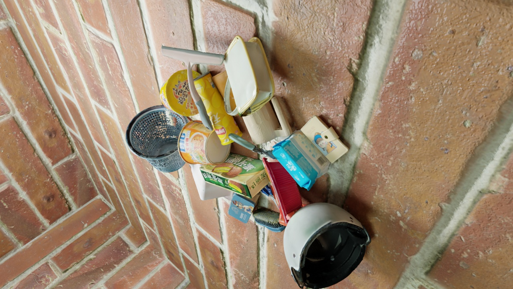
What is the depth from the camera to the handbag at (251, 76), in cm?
88.9
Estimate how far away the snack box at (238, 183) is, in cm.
118.4
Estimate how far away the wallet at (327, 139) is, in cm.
87.5
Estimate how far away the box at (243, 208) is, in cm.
132.1
